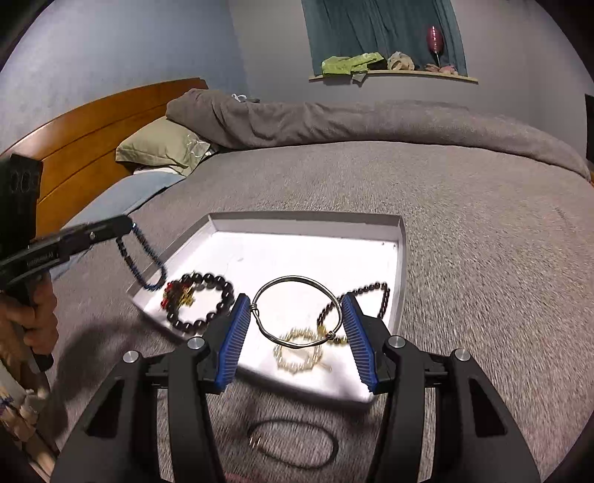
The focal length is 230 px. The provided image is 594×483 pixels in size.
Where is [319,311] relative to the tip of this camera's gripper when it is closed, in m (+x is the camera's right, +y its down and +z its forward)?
(0.022, 0.024, 0.070)

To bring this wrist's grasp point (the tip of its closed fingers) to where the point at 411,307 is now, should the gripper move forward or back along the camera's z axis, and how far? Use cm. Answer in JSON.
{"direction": "forward", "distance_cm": 4.5}

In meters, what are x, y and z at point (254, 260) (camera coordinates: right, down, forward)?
(-0.048, 0.020, 0.280)

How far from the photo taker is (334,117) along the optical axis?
69.9 centimetres

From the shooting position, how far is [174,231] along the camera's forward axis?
413 millimetres

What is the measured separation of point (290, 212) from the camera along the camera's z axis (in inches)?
11.21

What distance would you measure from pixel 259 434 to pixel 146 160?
107.7 centimetres

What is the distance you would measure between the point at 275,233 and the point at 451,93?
7.285 feet

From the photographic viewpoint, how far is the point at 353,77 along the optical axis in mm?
1583

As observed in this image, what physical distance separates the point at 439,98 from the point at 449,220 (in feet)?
6.744

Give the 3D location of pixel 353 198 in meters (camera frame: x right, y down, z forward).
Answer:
(0.100, -0.074, 0.367)

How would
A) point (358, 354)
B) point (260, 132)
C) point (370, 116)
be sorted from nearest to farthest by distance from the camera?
1. point (358, 354)
2. point (370, 116)
3. point (260, 132)

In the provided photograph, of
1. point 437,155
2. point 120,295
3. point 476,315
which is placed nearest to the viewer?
point 476,315

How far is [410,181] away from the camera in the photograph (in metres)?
0.378

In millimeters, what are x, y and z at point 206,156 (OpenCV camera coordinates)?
(-386, -383, 907)

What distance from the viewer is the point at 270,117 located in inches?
31.31

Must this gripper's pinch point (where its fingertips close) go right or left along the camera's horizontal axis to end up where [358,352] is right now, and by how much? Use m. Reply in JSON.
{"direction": "right", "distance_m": 0.026}

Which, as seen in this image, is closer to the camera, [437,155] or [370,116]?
[437,155]

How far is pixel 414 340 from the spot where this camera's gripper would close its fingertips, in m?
0.102

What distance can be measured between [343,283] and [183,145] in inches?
36.29

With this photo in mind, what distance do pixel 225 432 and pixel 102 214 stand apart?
0.767 meters

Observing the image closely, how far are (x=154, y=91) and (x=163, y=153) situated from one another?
0.636 meters

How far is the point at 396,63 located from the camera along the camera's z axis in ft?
4.825

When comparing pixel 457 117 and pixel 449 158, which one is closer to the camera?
pixel 449 158

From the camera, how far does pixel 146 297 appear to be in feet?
0.830

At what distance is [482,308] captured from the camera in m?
0.142
